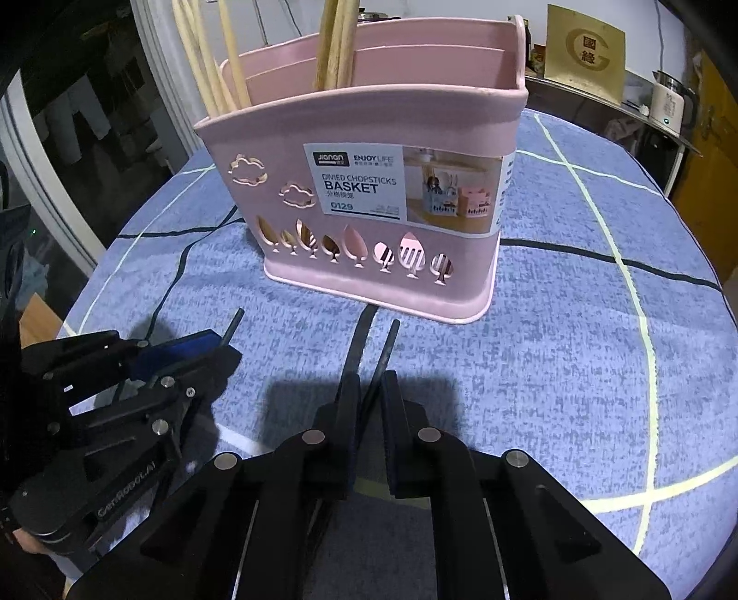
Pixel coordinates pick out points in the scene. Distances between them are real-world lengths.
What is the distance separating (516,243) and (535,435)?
0.119m

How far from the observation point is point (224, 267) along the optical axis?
190mm

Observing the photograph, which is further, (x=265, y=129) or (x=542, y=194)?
(x=542, y=194)

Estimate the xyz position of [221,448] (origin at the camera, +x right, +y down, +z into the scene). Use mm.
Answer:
(-74, 70, 117)

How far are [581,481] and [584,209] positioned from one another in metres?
0.206

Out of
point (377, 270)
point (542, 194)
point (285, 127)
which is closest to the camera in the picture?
point (285, 127)

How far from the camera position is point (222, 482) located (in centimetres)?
5.7

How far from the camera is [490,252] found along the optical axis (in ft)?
0.366

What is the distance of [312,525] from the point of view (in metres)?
0.093

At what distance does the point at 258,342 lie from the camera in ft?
0.490

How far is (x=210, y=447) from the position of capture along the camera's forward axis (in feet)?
0.387

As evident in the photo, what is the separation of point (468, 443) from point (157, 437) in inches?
4.78

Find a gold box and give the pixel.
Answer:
(586, 50)

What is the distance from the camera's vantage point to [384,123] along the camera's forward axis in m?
0.073

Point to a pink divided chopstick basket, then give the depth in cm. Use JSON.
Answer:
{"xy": [369, 153], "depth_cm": 8.5}

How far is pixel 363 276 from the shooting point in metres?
0.147

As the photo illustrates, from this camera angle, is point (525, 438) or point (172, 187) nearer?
point (525, 438)

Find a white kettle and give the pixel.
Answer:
[668,99]

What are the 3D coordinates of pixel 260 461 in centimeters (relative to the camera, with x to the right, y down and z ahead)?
(-3.0, 4.3, 6.8)

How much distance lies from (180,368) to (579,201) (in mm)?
307
